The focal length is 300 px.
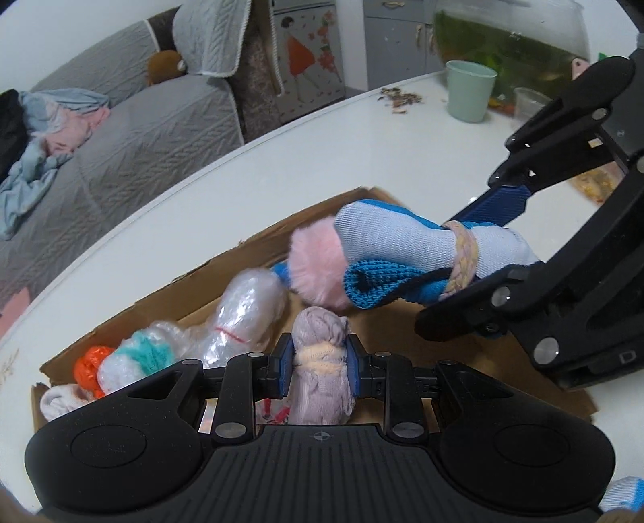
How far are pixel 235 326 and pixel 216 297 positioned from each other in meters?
0.051

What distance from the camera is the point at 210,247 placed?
0.248m

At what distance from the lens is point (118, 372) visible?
0.128 meters

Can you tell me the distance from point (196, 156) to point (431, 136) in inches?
27.19

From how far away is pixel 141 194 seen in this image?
711 mm

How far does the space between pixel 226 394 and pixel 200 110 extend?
85.3cm

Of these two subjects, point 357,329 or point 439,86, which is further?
point 439,86

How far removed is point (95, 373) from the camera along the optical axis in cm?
13.8

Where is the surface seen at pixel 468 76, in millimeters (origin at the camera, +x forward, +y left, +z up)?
(290, -181, 246)

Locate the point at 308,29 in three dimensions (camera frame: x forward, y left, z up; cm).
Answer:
(93.0, 7.1, 98.8)

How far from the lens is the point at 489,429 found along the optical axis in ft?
0.179

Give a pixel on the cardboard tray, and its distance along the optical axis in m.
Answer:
[257, 249], 0.189 m

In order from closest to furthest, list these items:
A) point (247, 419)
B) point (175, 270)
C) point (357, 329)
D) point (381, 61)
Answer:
point (247, 419) → point (357, 329) → point (175, 270) → point (381, 61)

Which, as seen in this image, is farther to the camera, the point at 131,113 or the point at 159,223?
the point at 131,113

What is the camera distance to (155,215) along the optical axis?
285 mm

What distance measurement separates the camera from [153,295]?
6.71 inches

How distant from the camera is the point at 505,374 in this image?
0.459 ft

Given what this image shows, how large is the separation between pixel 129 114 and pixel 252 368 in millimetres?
917

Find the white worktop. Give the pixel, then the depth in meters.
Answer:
(250, 181), 0.296 meters
